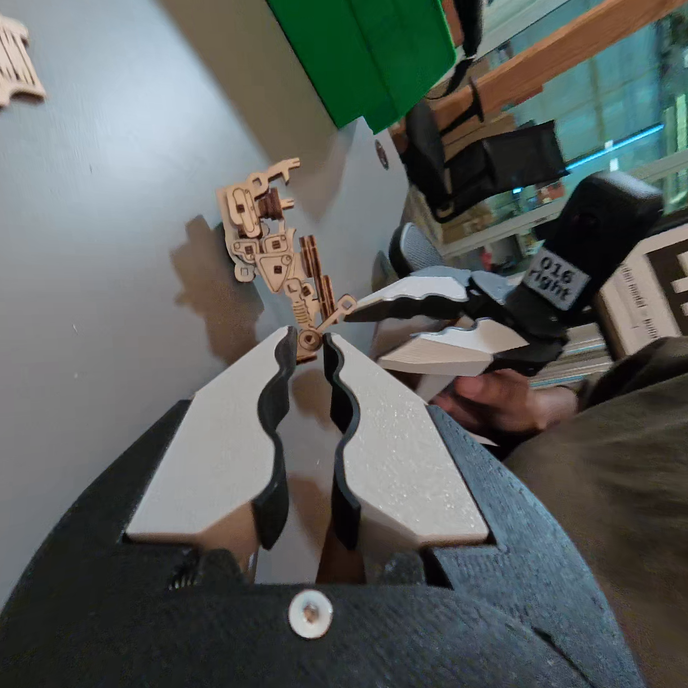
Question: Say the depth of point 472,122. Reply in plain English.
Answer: The depth of point 472,122 is 3.43 m.

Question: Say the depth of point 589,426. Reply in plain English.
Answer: The depth of point 589,426 is 0.27 m.

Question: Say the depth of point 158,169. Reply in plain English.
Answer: The depth of point 158,169 is 0.15 m.

